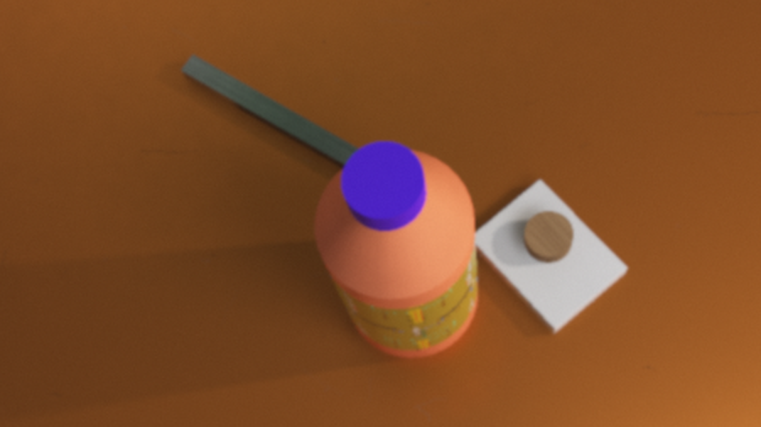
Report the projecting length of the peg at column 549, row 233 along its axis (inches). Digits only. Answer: 0.4
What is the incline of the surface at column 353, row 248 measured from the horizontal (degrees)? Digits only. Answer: 57
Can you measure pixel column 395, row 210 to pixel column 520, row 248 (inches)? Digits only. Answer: 5.8
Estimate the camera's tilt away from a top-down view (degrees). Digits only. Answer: 22
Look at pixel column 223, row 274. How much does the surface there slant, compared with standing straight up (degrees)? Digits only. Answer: 90
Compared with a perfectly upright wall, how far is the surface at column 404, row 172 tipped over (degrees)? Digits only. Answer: 90
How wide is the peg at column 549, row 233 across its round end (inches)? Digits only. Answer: 0.9
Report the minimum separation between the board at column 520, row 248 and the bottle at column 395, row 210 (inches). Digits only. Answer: 0.2
